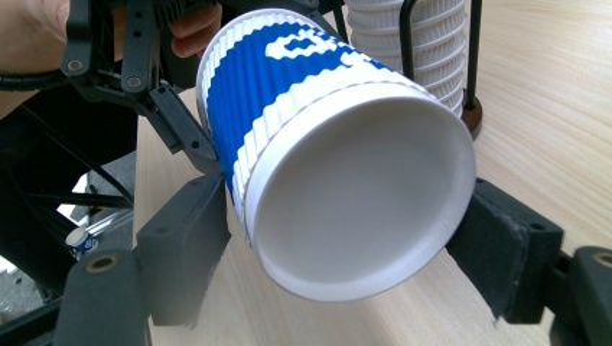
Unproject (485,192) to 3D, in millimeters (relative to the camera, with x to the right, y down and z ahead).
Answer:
(48, 5, 84)

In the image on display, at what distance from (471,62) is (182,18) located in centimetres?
19.9

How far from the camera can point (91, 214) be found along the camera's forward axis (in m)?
1.38

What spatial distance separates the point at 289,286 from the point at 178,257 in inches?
1.01

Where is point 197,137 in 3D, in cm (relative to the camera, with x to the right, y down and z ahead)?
(-4.2, -1.4, 12.2)

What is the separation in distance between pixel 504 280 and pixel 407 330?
114 millimetres

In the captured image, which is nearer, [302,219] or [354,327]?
[302,219]

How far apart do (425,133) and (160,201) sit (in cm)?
30.4

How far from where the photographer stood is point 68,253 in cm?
46.5

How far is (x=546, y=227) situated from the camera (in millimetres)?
69

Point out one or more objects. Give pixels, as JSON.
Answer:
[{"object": "cup", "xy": [289, 92]}, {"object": "black wire holder", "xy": [474, 65]}]

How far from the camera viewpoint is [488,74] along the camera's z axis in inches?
11.85

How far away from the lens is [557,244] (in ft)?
0.23

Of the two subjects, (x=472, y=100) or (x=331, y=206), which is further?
(x=472, y=100)

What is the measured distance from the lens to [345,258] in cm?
7.7

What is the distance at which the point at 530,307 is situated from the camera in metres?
0.07

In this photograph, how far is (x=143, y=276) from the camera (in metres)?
0.07

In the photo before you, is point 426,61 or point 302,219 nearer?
point 302,219
